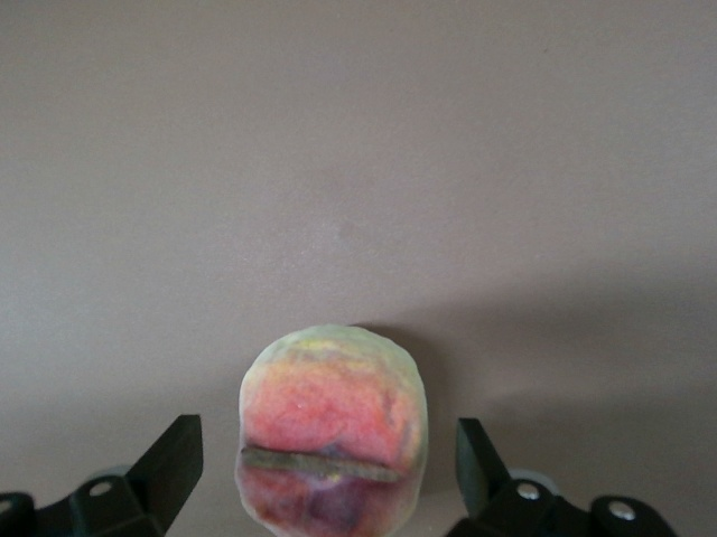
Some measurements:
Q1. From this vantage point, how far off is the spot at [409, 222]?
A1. I'd estimate 19.9 centimeters.

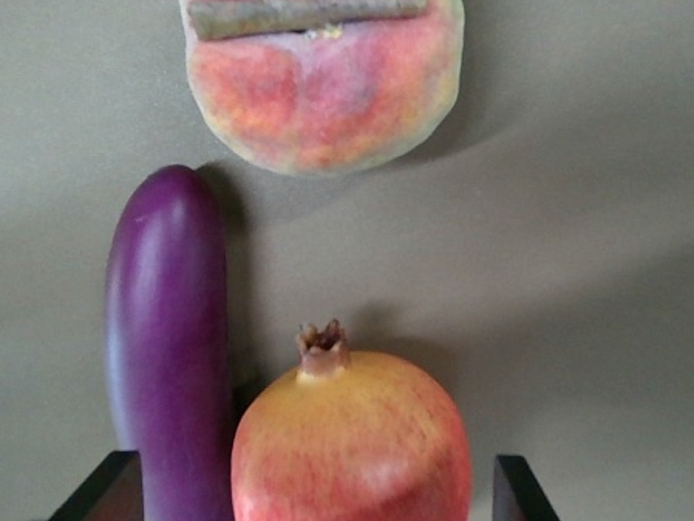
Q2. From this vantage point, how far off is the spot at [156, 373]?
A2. I'd estimate 19.0 centimeters.

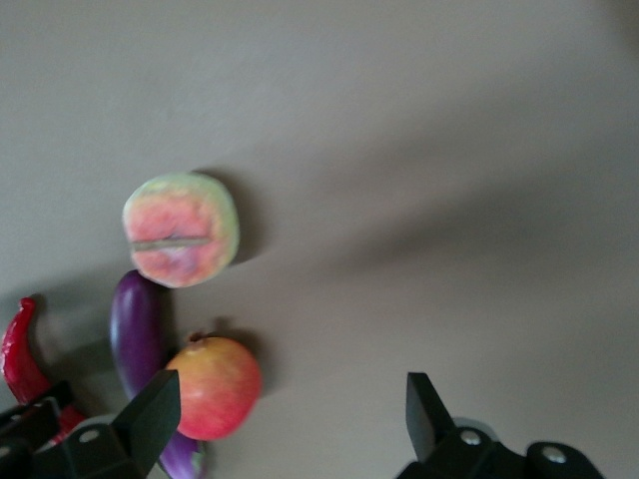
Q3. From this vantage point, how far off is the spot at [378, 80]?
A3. I'd estimate 26.8 centimeters.

